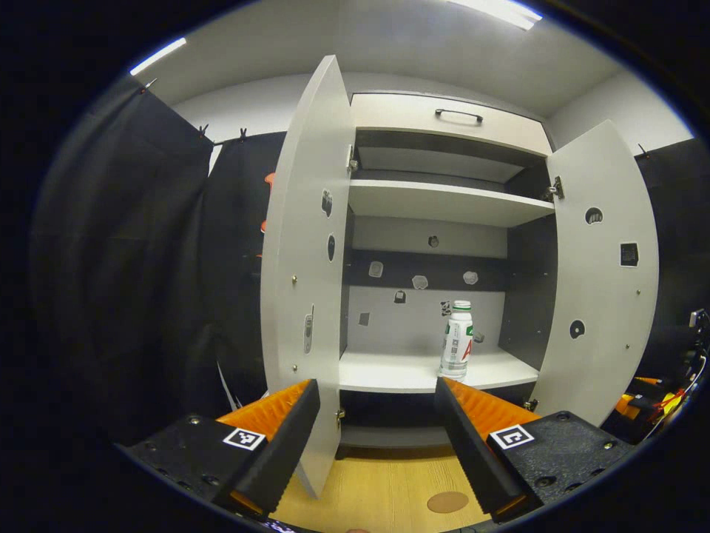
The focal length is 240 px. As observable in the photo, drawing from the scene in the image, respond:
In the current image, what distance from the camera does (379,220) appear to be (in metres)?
0.70

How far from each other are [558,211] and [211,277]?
119.7cm

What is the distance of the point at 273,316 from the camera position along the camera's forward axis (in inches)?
6.88

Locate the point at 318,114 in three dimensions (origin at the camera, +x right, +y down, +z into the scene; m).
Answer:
(-0.047, -0.194, 0.213)

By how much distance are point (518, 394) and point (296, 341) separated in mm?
601

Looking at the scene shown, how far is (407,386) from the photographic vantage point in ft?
1.37

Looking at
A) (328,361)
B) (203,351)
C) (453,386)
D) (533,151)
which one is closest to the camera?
(453,386)

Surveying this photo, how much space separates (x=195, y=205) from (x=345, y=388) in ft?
3.22

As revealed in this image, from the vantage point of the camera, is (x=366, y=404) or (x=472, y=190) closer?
(x=472, y=190)

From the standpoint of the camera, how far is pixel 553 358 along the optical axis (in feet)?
1.09

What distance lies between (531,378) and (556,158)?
0.59 m

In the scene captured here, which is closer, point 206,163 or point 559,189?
point 559,189

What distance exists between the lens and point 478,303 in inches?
25.84

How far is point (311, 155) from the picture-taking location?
22.1 centimetres

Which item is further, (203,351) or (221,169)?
(221,169)

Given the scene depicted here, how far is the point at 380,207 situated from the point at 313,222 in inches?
14.82

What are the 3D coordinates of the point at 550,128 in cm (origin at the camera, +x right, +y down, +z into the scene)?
(49.9, -42.6, 35.0)

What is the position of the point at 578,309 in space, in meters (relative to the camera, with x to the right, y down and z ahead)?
(0.420, 0.093, 0.289)

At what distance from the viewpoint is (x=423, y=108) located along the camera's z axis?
0.43 meters

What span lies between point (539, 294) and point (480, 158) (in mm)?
431

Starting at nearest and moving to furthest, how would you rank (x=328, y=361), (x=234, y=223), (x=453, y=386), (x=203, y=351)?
(x=453, y=386)
(x=328, y=361)
(x=203, y=351)
(x=234, y=223)

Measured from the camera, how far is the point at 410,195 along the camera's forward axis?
0.48m

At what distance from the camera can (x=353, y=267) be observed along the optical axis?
702 mm
